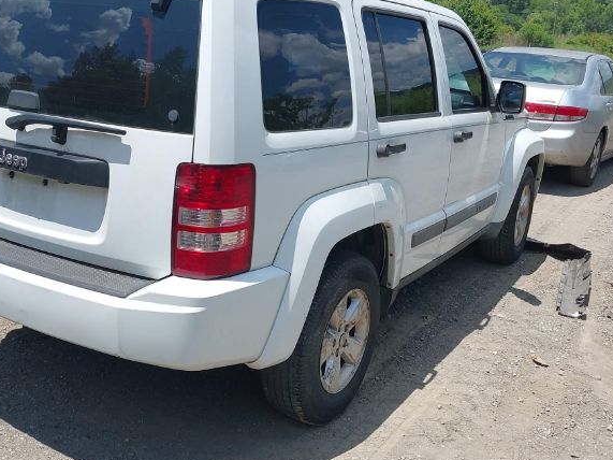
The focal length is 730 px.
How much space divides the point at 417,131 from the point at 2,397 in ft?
8.45

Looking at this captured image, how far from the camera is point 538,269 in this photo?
6.50 m

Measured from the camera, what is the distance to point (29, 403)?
3.53m

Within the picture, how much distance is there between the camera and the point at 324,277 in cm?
337

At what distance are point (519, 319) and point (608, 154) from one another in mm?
6322

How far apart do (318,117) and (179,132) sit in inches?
29.8

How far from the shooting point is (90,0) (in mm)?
2884

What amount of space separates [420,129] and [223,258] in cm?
176

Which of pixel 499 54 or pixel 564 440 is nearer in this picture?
pixel 564 440

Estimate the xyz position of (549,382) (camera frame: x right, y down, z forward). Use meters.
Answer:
(1.41, 0.89, 4.38)

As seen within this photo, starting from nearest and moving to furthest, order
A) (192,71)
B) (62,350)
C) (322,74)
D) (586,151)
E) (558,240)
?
(192,71) < (322,74) < (62,350) < (558,240) < (586,151)

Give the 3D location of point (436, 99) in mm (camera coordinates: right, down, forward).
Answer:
(769, -778, 4416)

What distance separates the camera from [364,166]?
3520 mm

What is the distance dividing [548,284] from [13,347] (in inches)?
165

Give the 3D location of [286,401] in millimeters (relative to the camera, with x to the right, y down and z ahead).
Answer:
(-96, 789, 3358)

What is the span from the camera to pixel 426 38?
442 cm

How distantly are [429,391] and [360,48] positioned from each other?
1.90 metres

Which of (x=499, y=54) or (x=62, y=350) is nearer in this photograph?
(x=62, y=350)

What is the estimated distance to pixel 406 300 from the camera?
5.40 metres

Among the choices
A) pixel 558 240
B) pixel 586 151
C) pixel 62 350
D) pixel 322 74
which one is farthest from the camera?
pixel 586 151

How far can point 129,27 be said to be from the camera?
2.78 meters

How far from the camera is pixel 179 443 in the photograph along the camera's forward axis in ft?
11.0

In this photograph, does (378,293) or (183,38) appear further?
(378,293)
